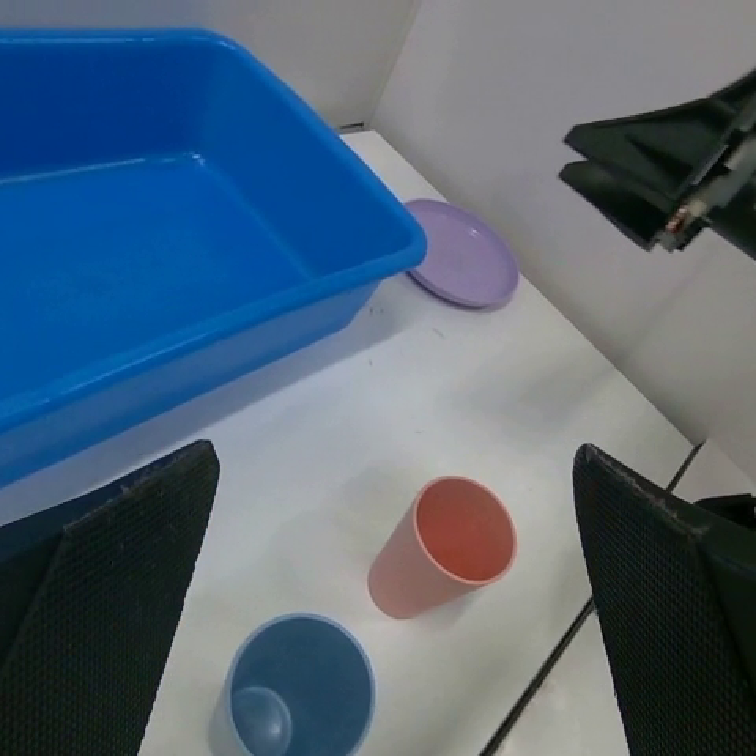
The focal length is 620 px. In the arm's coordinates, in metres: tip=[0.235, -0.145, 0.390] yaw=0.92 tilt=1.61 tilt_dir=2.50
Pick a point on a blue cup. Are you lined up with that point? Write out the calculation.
Blue cup: pixel (298, 692)
Where the gripper would land if lowered vertically: (181, 754)
Error right in the image ~ 0.067 m
Error up in the image ~ 0.039 m
Image right, in the arm's axes = (cos(yaw), sin(yaw)) = (cos(0.92), sin(0.92)) = (0.606, 0.796)
Image up, in the arm's axes = (-sin(yaw), cos(yaw)) = (-0.796, 0.606)
Move = error right * image right + error up * image up = 0.067 * (0.606, 0.796) + 0.039 * (-0.796, 0.606) = (0.010, 0.077) m
New position = tip + move = (0.235, -0.145) + (0.010, 0.077) = (0.245, -0.068) m
Distance to move = sqrt(0.010**2 + 0.077**2) = 0.078 m
Lined up (within 0.02 m)? 0.078 >= 0.02, so no
